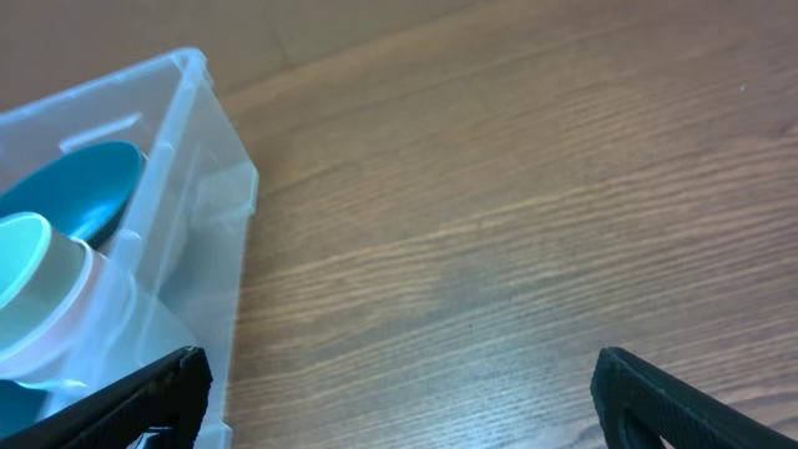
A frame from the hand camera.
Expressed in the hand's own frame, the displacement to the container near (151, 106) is 238 mm to the left, 12 mm up and 326 mm forward.
